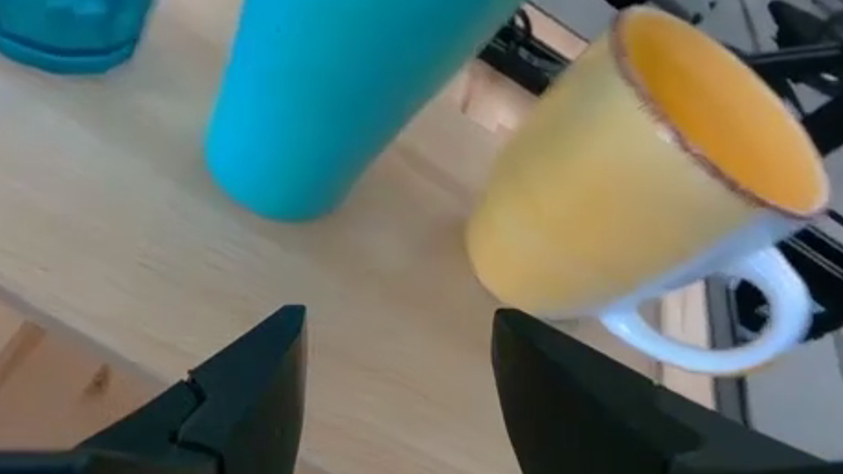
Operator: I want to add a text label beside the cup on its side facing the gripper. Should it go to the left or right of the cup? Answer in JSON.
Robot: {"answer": "left"}
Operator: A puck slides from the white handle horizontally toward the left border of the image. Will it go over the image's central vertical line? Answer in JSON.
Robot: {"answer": "yes"}
